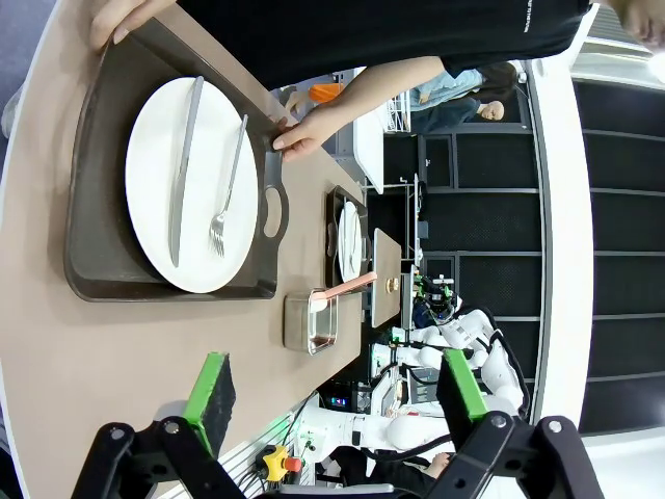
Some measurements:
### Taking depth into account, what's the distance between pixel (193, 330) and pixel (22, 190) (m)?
0.270 m

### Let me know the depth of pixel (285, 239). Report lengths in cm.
69.9 cm

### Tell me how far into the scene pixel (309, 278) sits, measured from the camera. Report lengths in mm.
816 mm

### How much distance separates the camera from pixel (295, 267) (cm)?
74.9 cm

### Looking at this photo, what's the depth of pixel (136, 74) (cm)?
32.7 cm

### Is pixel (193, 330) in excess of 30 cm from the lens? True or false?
true

